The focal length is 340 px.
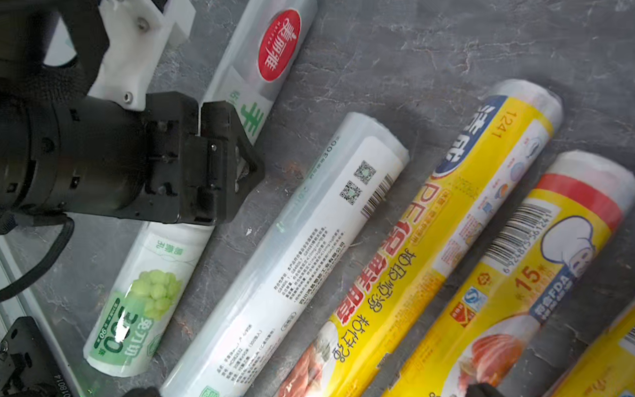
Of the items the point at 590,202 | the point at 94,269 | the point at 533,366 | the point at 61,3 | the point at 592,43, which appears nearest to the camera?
the point at 61,3

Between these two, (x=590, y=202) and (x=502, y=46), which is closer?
(x=590, y=202)

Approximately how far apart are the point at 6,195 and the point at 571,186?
0.830ft

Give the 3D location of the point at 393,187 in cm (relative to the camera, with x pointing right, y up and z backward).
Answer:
(5.2, 0.7, -23.7)

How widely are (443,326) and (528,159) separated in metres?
0.10

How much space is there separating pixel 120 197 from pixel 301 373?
13.6 centimetres

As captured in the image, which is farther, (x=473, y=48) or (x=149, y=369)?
(x=149, y=369)

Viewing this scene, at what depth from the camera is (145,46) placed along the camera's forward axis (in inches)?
7.72

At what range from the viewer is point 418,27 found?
0.852 feet

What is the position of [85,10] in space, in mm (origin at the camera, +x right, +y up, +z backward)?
(-87, 65, -127)

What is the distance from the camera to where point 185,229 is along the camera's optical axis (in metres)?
0.24

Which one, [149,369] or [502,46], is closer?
[502,46]

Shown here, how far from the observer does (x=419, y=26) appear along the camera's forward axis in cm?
26.0

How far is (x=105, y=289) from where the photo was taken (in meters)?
0.30

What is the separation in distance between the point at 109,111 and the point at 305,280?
134mm

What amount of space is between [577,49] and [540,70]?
0.88 inches

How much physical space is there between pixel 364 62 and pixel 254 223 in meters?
0.14

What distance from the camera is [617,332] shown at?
0.16m

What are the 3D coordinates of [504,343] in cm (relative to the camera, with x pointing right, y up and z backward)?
(9.0, -6.6, -16.2)

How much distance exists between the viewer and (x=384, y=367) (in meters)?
0.21

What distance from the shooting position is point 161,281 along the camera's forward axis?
0.803 feet

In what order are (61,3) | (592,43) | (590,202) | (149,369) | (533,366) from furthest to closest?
1. (149,369)
2. (592,43)
3. (533,366)
4. (590,202)
5. (61,3)

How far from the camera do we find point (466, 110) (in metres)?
0.23
